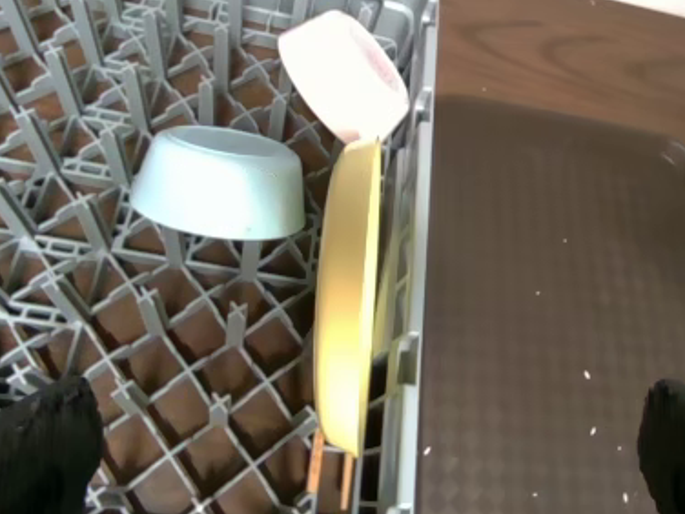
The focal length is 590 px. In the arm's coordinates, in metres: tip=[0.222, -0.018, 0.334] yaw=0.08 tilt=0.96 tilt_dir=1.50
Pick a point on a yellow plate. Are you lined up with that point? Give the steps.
Yellow plate: at (348, 254)
Going straight down, the gripper lands at: (246, 487)
Error right in the picture ≈ 0.028 m
Error up in the picture ≈ 0.093 m
Picture right, in the arm's axes = (cos(yaw), sin(yaw)) = (cos(0.08), sin(0.08)) = (0.997, 0.080)
Picture up, in the arm's axes = (-sin(yaw), cos(yaw)) = (-0.080, 0.997)
Move = error right × picture right + error up × picture up = 0.028 × (0.997, 0.080) + 0.093 × (-0.080, 0.997) = (0.020, 0.095) m
Goal = tip + move = (0.222, -0.018) + (0.020, 0.095) = (0.242, 0.077) m
Distance to move = √(0.020² + 0.095²) = 0.097 m
Lined up (within 0.02 m)? 0.097 ≥ 0.02, so no
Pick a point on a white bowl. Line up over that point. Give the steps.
White bowl: at (219, 177)
Going straight down, the gripper lands at: (246, 487)
Error right in the picture ≈ -0.039 m
Error up in the picture ≈ 0.164 m
Picture right, in the arm's axes = (cos(yaw), sin(yaw)) = (cos(0.08), sin(0.08)) = (0.997, 0.080)
Picture up, in the arm's axes = (-sin(yaw), cos(yaw)) = (-0.080, 0.997)
Move = error right × picture right + error up × picture up = -0.039 × (0.997, 0.080) + 0.164 × (-0.080, 0.997) = (-0.052, 0.160) m
Goal = tip + move = (0.222, -0.018) + (-0.052, 0.160) = (0.170, 0.142) m
Distance to move = √((-0.052)² + 0.160²) = 0.168 m
Already lined up (within 0.02 m)? 0.168 ≥ 0.02, so no
